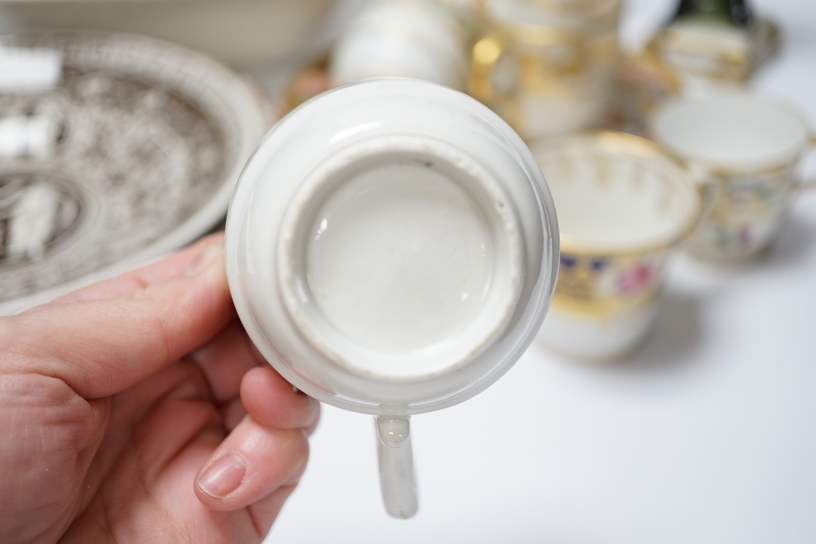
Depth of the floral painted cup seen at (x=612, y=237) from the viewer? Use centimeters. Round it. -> About 38 cm.
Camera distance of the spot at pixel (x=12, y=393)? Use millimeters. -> About 258 mm.
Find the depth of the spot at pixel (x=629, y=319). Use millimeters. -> About 348 mm.
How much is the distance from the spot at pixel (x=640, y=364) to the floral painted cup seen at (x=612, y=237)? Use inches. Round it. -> About 2 in.
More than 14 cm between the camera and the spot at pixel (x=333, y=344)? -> Yes.
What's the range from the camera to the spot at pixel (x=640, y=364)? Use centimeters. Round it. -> About 37 cm.
